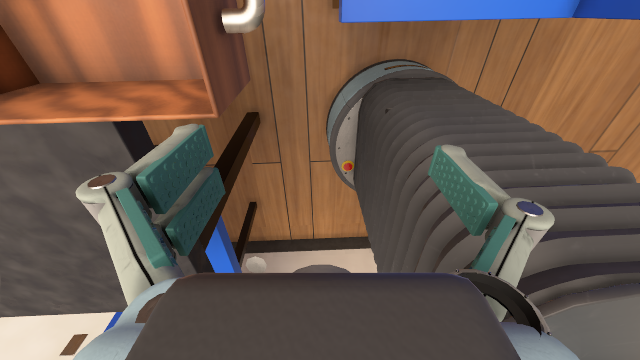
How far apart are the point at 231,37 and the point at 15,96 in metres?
0.163

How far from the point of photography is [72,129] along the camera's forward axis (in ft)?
0.752

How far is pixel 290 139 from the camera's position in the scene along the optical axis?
3.525 feet

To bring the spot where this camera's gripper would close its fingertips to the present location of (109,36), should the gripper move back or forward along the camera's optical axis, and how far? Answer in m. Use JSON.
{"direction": "forward", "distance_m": 0.050}

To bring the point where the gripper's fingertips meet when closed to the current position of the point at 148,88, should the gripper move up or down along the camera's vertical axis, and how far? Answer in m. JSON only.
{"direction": "up", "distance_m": 0.059}

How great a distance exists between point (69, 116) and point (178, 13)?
0.342 ft

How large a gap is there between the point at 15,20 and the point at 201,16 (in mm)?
180

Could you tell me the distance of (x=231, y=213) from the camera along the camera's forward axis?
1.329m

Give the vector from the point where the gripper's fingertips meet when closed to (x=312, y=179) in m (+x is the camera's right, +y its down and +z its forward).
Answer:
(-0.040, 0.009, 1.079)

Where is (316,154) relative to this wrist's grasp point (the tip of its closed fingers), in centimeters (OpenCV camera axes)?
(-1.8, -11.1, 99.3)

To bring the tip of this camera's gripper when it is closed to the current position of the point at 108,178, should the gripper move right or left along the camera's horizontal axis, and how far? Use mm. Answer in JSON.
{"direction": "left", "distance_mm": 73}

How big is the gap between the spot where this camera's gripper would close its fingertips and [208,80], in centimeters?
7.3

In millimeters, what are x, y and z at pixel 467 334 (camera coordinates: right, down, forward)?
(12, 12, 18)

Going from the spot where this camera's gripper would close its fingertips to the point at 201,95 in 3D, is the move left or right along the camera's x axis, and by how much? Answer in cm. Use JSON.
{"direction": "left", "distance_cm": 8.4}

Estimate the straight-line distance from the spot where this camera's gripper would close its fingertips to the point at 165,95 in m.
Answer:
0.124

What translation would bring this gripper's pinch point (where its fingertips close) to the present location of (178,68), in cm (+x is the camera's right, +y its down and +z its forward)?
(-12.0, -8.2, 6.4)

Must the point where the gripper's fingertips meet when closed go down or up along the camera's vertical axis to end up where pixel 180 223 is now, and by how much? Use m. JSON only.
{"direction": "down", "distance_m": 0.030}

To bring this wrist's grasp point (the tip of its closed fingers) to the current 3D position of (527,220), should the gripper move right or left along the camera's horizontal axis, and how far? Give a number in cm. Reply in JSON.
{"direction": "right", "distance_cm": 6.8}

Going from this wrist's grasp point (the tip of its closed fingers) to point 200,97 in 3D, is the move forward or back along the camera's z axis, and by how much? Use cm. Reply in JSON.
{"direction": "forward", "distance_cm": 2.6}

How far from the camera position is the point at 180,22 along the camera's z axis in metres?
0.178
